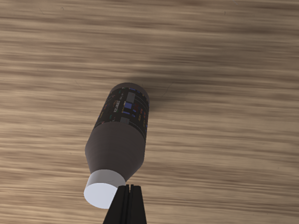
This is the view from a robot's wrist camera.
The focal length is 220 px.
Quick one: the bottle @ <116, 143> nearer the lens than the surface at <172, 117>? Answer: yes
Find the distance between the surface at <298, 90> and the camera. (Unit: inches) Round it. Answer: about 11 inches
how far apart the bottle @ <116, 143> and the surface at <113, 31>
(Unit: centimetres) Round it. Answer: about 13 centimetres
